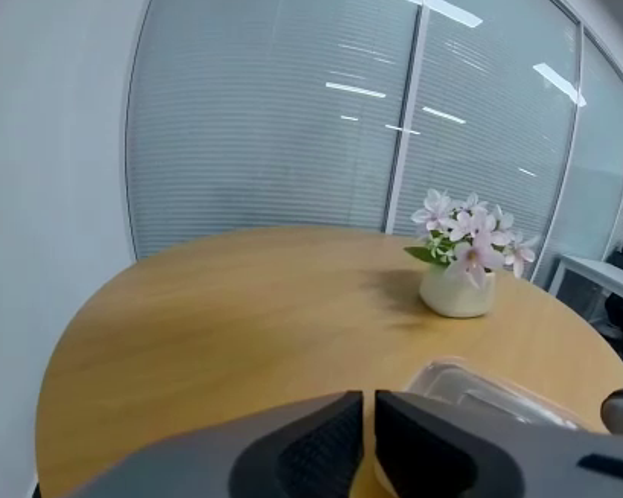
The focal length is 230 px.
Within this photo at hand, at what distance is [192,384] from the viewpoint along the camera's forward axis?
0.625ft

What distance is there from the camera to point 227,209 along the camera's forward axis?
2.913 feet

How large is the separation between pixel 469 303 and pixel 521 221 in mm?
1130

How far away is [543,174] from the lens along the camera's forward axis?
0.847 meters

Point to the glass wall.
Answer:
(338, 122)

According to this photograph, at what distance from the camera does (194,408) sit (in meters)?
0.165

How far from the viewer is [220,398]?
17.8cm

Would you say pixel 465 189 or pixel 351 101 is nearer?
pixel 351 101

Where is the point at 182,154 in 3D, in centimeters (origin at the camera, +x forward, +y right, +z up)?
(81.4, -47.7, 34.6)

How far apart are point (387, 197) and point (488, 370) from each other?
802mm

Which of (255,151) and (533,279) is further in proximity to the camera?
(533,279)

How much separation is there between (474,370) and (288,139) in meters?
0.863

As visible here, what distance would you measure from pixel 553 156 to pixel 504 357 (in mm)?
1396

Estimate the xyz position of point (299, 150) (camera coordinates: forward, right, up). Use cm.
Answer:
(83.4, -5.3, 35.8)

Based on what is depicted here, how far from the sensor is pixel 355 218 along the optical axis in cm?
92.4

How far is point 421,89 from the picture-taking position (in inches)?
29.86

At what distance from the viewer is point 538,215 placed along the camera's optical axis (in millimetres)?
924

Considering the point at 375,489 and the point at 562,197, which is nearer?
the point at 375,489
